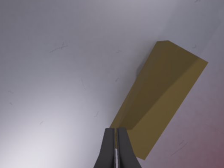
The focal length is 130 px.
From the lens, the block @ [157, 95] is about 0.09 m away.
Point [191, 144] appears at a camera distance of 0.13 m.
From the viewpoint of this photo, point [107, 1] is 0.09 m away.
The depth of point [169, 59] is 0.08 m.
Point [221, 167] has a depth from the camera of 0.13 m.
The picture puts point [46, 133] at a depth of 0.12 m.
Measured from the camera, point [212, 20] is 0.10 m away.
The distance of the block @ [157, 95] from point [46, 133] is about 0.10 m.
